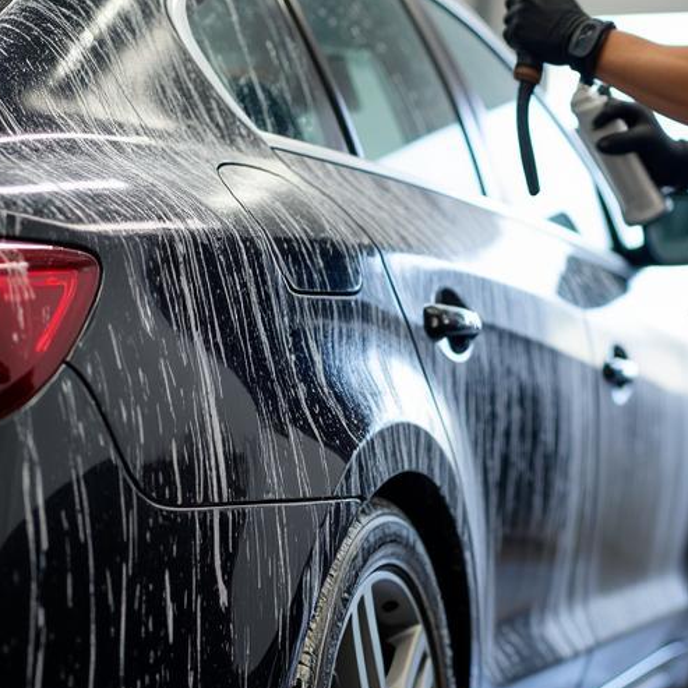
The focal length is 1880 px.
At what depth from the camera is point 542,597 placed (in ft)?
10.0

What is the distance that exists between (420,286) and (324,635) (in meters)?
0.59

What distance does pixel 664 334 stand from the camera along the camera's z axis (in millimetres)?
3967

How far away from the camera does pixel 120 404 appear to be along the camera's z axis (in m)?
1.76

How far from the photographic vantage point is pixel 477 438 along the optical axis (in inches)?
105

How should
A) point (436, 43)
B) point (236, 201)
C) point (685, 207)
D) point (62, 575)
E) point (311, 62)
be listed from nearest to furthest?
point (62, 575), point (236, 201), point (311, 62), point (436, 43), point (685, 207)

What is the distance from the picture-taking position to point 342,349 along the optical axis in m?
2.22

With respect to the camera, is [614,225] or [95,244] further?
[614,225]

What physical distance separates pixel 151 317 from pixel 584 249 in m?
1.81

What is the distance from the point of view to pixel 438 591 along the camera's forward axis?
2.57 m

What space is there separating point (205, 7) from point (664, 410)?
5.86ft

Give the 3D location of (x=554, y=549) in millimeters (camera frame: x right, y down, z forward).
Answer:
(351, 342, 3111)

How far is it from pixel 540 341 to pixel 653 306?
3.33 feet

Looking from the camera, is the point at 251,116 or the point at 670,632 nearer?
the point at 251,116

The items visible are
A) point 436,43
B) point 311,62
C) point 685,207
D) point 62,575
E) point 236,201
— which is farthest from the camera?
point 685,207

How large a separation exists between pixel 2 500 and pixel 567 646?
175 cm

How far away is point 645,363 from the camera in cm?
372

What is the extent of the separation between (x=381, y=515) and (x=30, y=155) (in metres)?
0.70

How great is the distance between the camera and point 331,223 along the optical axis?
230 centimetres

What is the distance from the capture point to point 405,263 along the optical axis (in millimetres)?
2493

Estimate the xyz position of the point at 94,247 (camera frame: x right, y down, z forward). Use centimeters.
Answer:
(-23, -9, 178)

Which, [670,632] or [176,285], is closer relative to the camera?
[176,285]

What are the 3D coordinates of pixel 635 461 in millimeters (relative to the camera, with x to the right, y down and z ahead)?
(567, 228, 3628)
